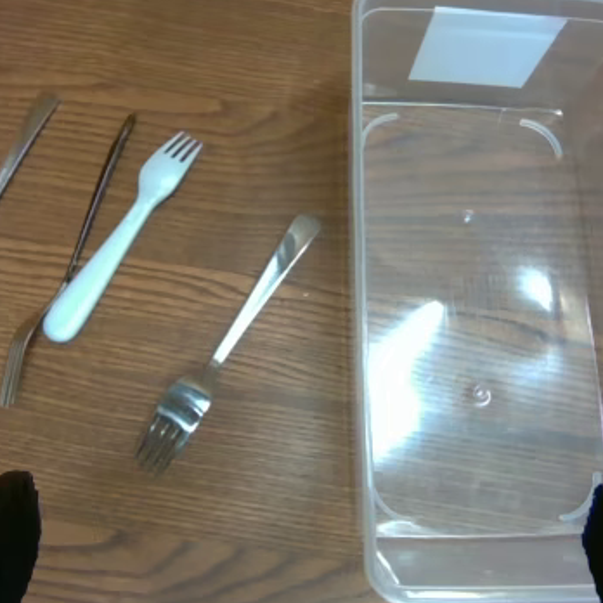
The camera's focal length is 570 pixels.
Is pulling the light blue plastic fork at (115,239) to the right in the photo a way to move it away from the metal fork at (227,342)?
No.
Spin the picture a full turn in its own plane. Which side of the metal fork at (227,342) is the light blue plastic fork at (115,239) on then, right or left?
Left.
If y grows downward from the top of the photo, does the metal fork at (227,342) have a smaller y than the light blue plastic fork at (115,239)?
No.
